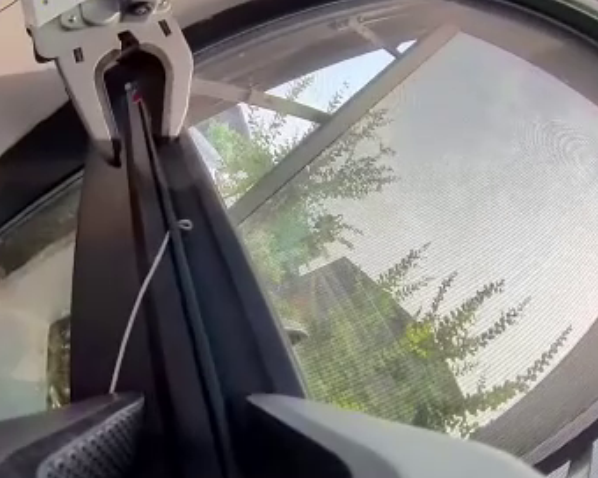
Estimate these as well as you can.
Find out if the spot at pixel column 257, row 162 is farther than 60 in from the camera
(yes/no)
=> no
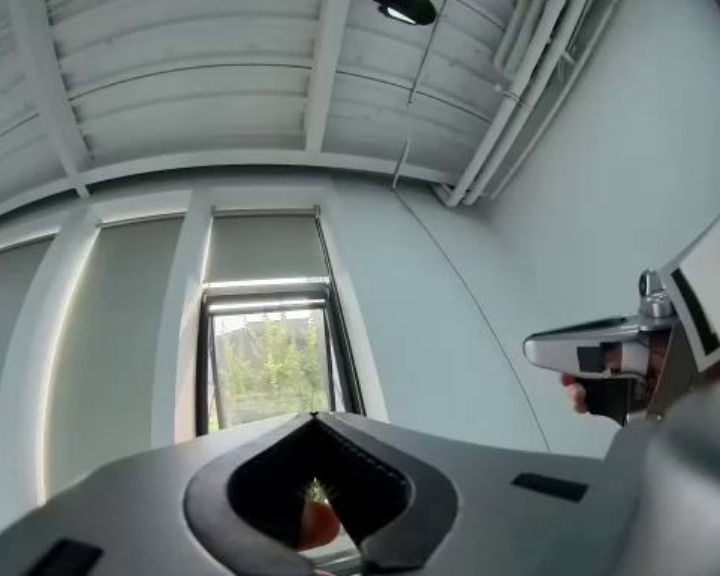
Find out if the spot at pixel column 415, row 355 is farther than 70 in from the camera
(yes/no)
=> no
